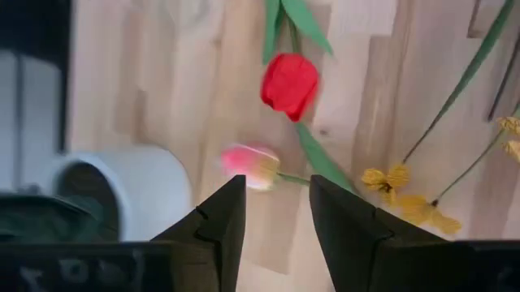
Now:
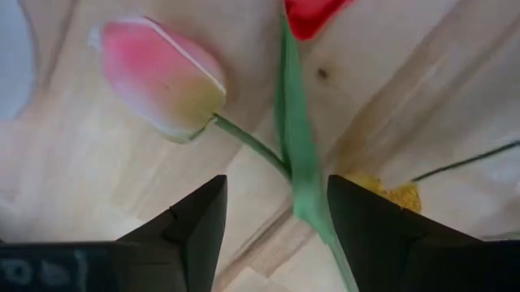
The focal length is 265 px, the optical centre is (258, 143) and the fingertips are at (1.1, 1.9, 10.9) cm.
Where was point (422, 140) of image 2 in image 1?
[399, 143]
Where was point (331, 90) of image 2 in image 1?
[332, 138]
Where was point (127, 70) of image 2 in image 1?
[234, 168]
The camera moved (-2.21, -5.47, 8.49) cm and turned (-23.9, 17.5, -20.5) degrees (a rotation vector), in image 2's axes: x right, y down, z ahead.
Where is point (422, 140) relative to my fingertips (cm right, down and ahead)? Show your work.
Match in image 1: (399, 143)
Lens distortion: small
With the camera's turn undone = (399, 143) rotated by (23.9, -17.5, 20.5) degrees = (323, 69)
Parallax in x = 323 − 422 = -99 px
Pixels from centre = 323 − 258 = 65 px
Depth = (focal length × move right − pixels from centre × move ahead) ÷ parallax = (265 × (-2.21) − 65 × 8.49) ÷ (-99) = (-585.65 − 551.85) ÷ (-99) = -1137.5 ÷ (-99) = 11.5 cm
Right of the camera = (x − centre x) × depth ÷ focal length = (422 − 258) × 11.5 ÷ 265 = 7.1 cm
Down from the camera = (y − centre y) × depth ÷ focal length = (140 − 143) × 11.5 ÷ 265 = -0.1 cm
From the fingertips = (right, down, depth) − fingertips = (7.1, -0.1, 11.5) − (1.1, 1.9, 10.9) = (6.0, -2.0, 0.6) cm
Between the fingers? no
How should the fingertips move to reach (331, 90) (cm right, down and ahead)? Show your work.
Match in image 1: (332, 138)
Lens distortion: small
With the camera's turn undone = (332, 138) rotated by (23.9, -17.5, 20.5) degrees = (270, 38)
Parallax in x = 270 − 331 = -61 px
Pixels from centre = 270 − 258 = 12 px
Depth = (focal length × move right − pixels from centre × move ahead) ÷ parallax = (265 × (-2.21) − 12 × 8.49) ÷ (-61) = (-585.65 − 101.88) ÷ (-61) = -687.53 ÷ (-61) = 11.3 cm
Right of the camera = (x − centre x) × depth ÷ focal length = (331 − 258) × 11.3 ÷ 265 = 3.1 cm
Down from the camera = (y − centre y) × depth ÷ focal length = (90 − 143) × 11.3 ÷ 265 = -2.3 cm
From the fingertips = (right, down, depth) − fingertips = (3.1, -2.3, 11.3) − (1.1, 1.9, 10.9) = (2.0, -4.2, 0.4) cm
Between the fingers? no
